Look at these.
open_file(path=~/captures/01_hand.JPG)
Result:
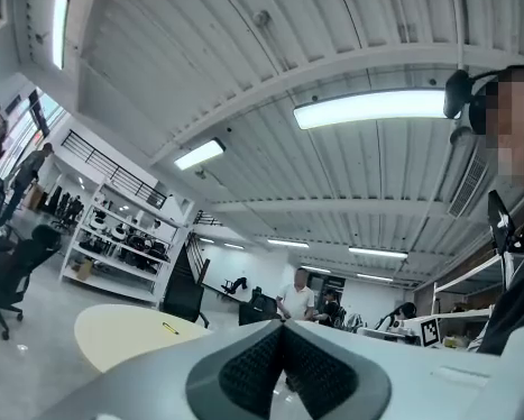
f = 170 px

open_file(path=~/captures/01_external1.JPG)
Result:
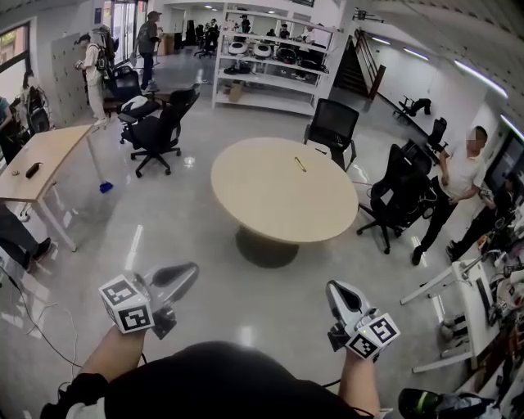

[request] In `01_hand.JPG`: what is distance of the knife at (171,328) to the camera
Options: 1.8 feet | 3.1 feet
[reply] 3.1 feet
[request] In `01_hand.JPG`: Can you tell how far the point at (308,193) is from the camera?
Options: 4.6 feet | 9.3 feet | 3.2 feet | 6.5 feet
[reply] 9.3 feet
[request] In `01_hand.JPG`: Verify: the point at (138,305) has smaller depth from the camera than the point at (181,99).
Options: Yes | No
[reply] No
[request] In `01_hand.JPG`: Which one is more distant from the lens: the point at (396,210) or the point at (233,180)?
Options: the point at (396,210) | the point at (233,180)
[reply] the point at (233,180)
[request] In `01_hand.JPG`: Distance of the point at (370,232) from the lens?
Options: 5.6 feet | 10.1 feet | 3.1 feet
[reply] 10.1 feet
